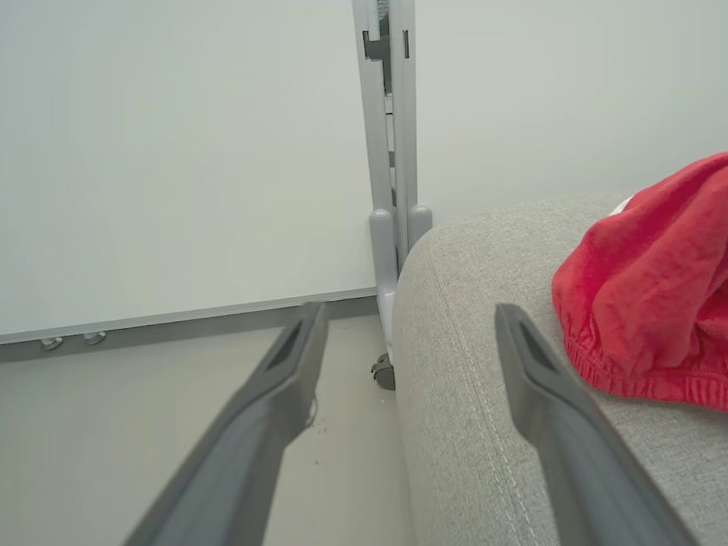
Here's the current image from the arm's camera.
the grey seat at pixel (515,453) depth estimate: 21.6 cm
the castered stand at pixel (390,185) camera depth: 69.7 cm
point (30,385) distance to camera: 78.4 cm
point (367,497) z distance from camera: 53.4 cm
lens-to-point (610,219) distance: 20.4 cm
